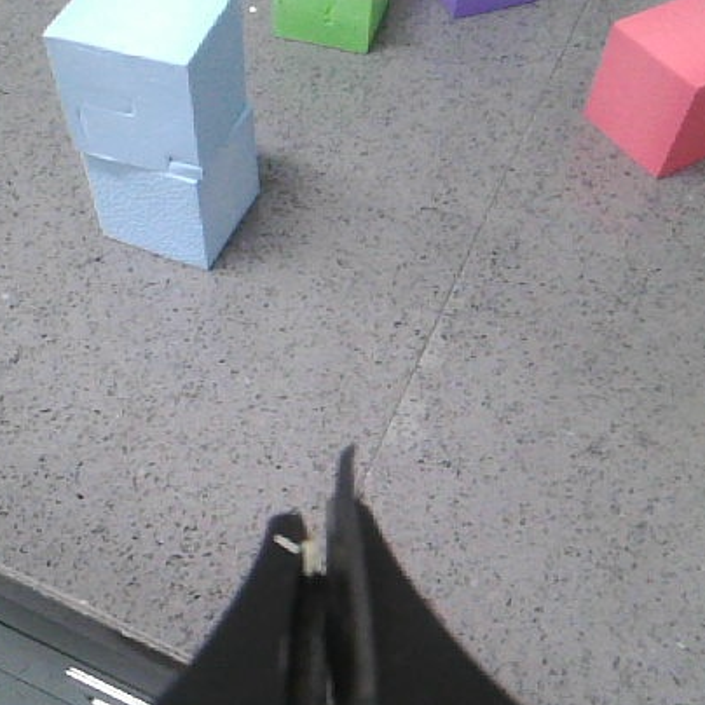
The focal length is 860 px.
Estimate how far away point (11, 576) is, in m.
0.33
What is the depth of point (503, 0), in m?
0.55
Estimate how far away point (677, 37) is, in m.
0.44
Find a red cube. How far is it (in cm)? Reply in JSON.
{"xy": [683, 74], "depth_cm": 42.4}
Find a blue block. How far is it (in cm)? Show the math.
Pixel: (182, 212)
Endpoints: (102, 224), (258, 179)
Size in pixels = √((258 − 102)² + (224 − 179)²) = 162 px
Real size ≈ 8.1 cm
Distance from the camera = focal length × real size ÷ size in pixels = 860 × 8.1 ÷ 162 = 43.0 cm
